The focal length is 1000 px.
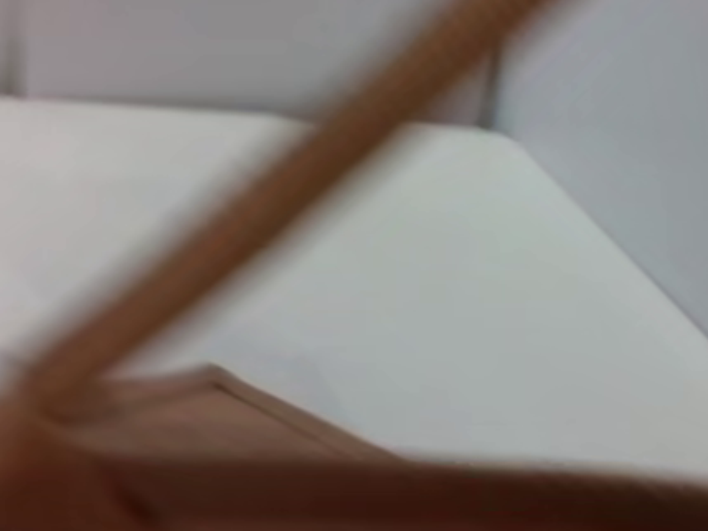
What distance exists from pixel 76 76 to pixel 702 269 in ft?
1.701

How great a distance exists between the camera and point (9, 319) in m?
0.512

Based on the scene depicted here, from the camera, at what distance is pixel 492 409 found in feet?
1.645

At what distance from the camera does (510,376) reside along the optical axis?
53.3 cm

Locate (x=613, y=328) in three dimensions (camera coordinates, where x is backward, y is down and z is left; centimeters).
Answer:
(-59.9, 3.7, -15.3)

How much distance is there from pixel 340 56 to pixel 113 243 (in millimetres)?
329

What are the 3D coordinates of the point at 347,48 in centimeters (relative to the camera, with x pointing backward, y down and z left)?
(-85.6, -18.8, 0.6)

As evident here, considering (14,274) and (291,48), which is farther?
(291,48)

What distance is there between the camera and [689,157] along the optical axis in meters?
0.638

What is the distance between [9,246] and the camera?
585mm

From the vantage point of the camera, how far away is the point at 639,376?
55.2cm

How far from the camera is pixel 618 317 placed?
0.614 metres

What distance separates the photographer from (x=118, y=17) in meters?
0.809

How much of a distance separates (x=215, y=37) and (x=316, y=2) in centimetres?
9.0

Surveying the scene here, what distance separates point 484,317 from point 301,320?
112 mm

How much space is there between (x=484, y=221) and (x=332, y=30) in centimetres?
24.0

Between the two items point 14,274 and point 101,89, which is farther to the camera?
point 101,89

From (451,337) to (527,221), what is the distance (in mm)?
198

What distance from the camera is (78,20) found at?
80.4 centimetres

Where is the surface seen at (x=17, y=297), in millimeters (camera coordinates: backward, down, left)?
(-535, 17, 181)

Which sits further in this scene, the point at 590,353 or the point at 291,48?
the point at 291,48
